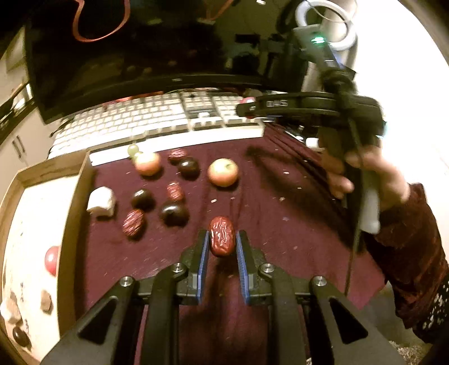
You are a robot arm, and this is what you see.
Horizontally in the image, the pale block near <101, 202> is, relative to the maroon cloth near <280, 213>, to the left.
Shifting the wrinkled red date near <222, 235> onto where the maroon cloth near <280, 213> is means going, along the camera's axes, 2.8 inches right, 0.1 inches up and 3.3 inches forward.
